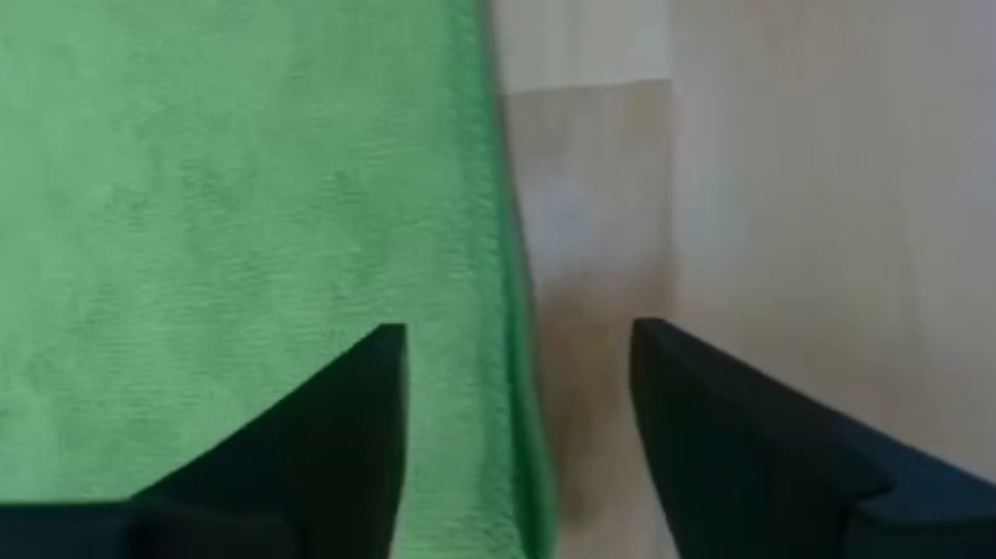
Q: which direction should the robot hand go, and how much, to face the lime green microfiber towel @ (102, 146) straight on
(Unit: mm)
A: 90 mm left, 14 mm up
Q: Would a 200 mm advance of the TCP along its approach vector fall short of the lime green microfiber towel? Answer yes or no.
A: no
